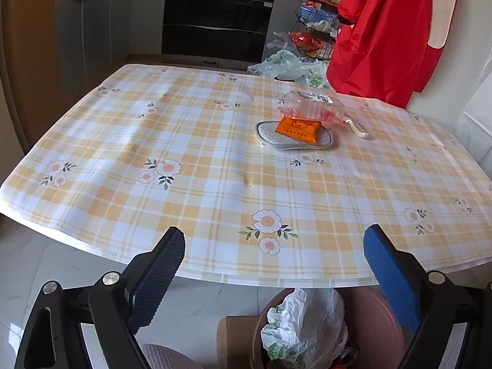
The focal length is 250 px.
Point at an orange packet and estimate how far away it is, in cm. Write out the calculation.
Pixel: (299, 128)
Endpoints: (278, 123), (315, 132)
Span in pixels = √((315 - 278)² + (132 - 123)²) = 38 px
Real span ≈ 7.4 cm
Distance from the camera = focal length × real span / span in pixels = 250 × 7.4 / 38 = 48.7 cm
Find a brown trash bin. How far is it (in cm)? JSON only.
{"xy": [326, 345], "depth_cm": 30.5}
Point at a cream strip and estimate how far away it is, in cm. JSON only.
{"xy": [356, 128], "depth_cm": 55.6}
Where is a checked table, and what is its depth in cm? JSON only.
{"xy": [202, 150], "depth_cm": 40.3}
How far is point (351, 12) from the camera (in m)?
0.696
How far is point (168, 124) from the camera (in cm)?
43.7
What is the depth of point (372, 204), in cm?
38.4
